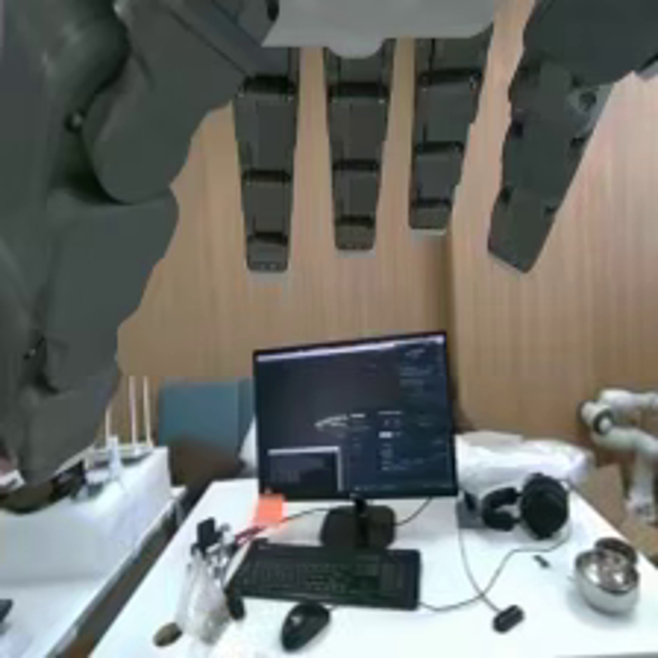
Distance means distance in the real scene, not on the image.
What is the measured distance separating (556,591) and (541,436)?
2.067 meters

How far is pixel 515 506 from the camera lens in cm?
109.8

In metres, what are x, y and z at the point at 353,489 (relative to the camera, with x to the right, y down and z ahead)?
(0.056, 0.329, 1.086)

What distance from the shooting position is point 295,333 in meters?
2.882

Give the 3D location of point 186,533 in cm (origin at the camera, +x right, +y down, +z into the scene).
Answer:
(-44.1, 46.6, 120.4)

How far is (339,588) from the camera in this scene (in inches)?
35.23

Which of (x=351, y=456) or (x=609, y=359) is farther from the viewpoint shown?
(x=609, y=359)

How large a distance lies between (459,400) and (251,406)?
1402 mm

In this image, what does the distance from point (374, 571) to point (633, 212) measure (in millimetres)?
2714

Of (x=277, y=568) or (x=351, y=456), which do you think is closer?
(x=277, y=568)

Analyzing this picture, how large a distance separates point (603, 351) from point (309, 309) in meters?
1.981

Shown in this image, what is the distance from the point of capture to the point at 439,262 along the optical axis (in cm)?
279.1

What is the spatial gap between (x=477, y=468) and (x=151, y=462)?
1.026 meters

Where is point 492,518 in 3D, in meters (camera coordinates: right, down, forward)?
(0.412, 0.373, 1.039)

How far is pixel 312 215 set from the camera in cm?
282.7

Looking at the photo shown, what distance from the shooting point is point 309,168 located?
2.807m

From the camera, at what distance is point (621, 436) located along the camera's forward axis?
240.3cm

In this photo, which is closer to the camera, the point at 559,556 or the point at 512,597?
the point at 512,597

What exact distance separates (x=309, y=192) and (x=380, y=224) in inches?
20.51

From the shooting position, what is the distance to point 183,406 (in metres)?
2.742

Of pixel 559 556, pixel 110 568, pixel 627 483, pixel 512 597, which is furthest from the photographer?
pixel 627 483

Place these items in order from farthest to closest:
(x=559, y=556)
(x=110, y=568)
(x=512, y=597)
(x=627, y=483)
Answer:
(x=627, y=483) > (x=110, y=568) > (x=559, y=556) > (x=512, y=597)

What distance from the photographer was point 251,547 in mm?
1070
